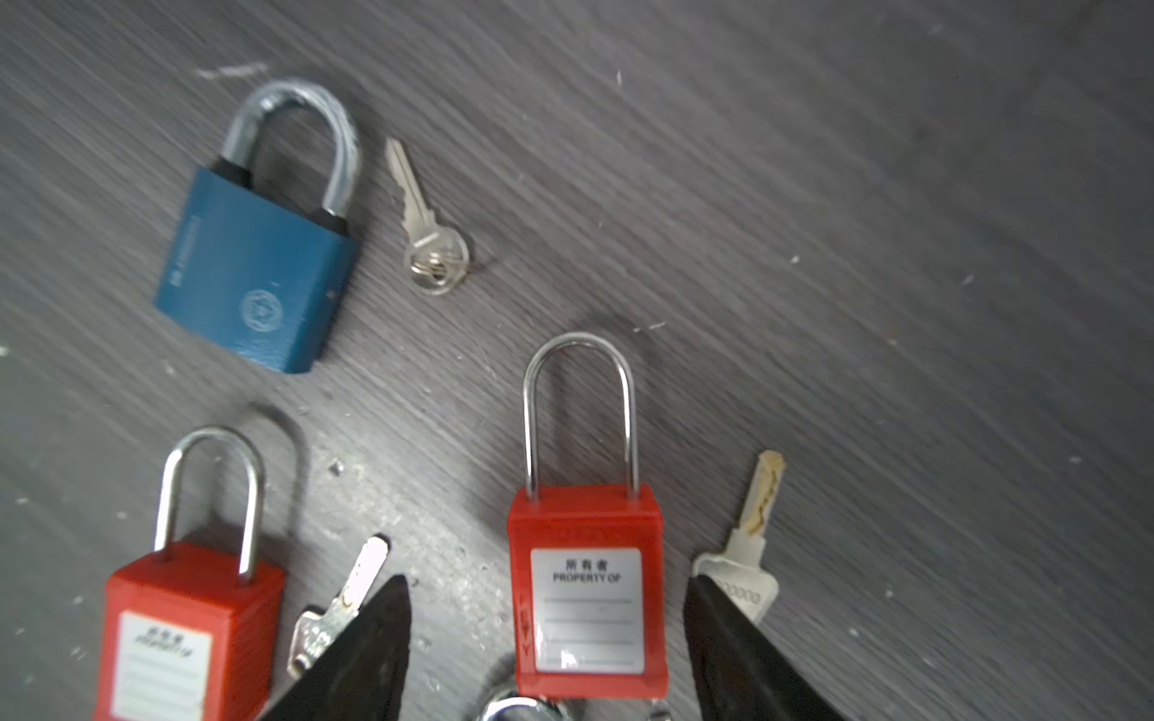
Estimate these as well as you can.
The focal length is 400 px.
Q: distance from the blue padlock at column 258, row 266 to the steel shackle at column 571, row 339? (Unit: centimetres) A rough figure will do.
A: 8 centimetres
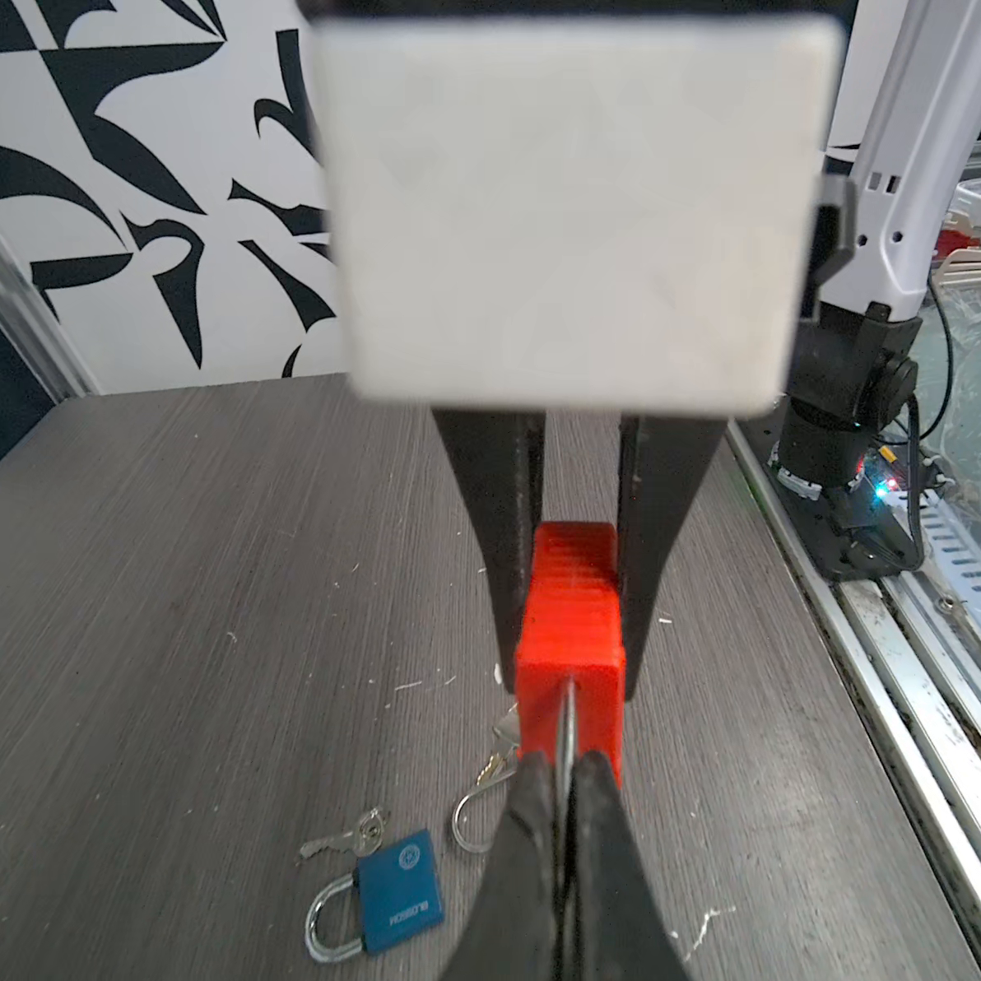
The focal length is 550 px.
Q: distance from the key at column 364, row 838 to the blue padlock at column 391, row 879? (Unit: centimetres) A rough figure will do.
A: 3 centimetres
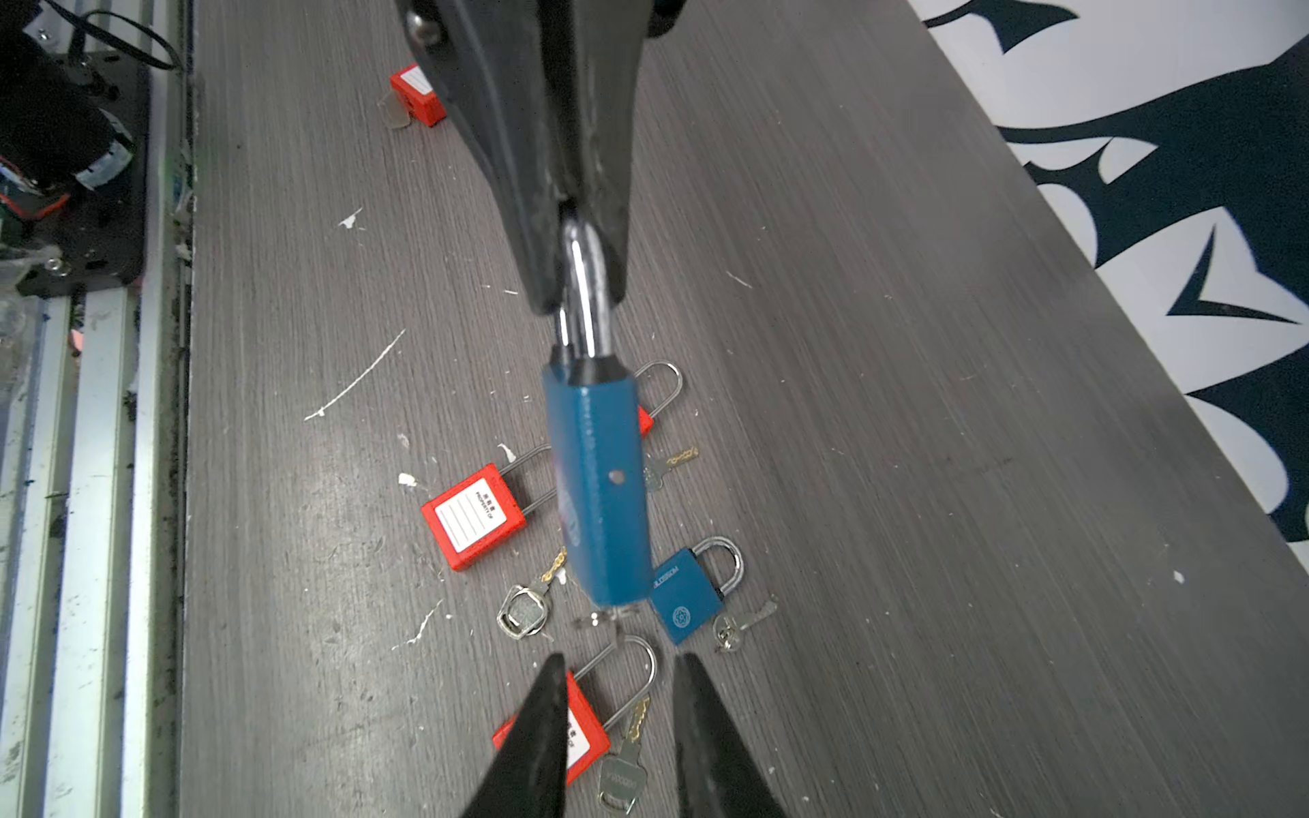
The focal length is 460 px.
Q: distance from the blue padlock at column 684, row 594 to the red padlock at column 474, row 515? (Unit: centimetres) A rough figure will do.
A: 12 centimetres
